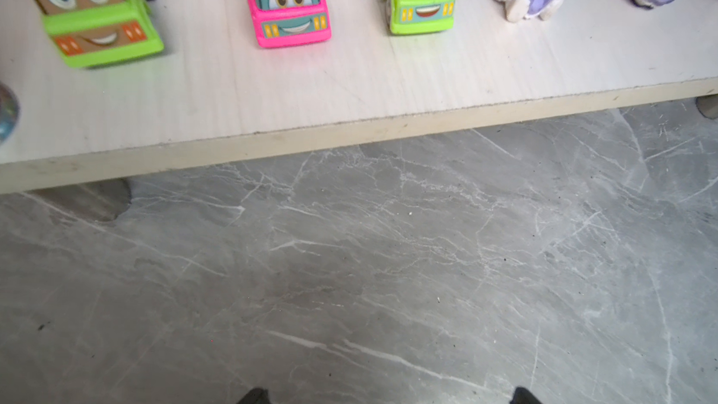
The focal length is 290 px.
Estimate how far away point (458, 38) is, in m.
0.141
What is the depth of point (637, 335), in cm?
19.1
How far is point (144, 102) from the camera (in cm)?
10.6
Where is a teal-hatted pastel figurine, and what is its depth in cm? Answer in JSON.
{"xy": [528, 1], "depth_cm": 14.2}
